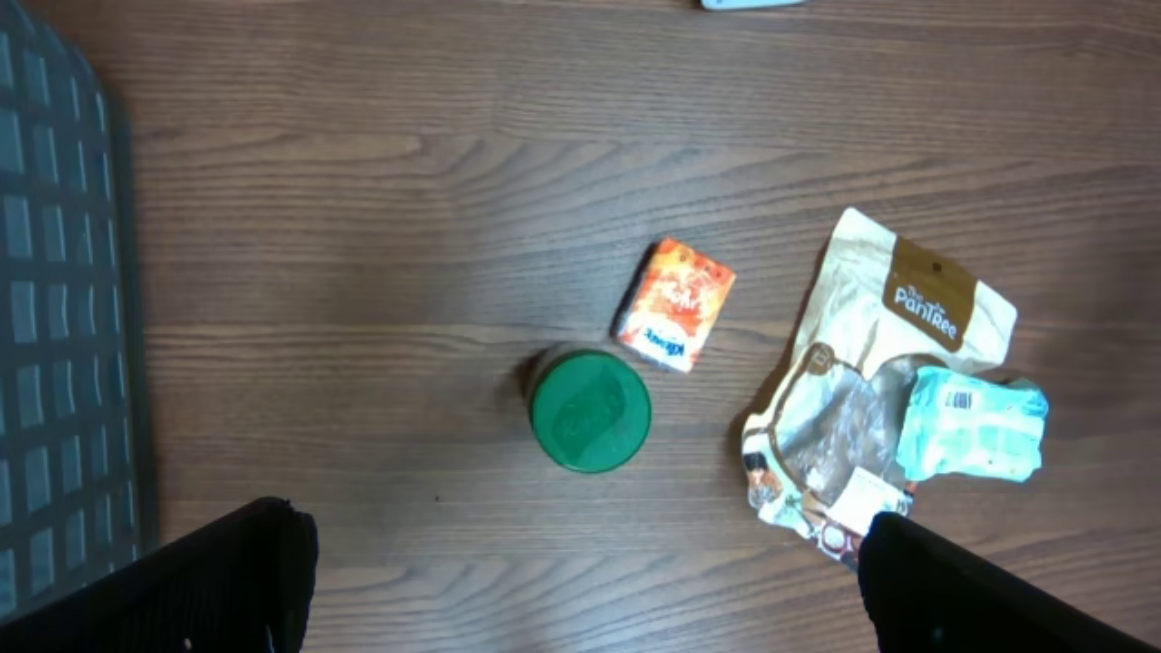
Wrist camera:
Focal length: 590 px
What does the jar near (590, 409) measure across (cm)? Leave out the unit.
6.6
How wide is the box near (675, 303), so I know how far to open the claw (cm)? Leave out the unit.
5.8
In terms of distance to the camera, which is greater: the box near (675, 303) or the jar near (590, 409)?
box
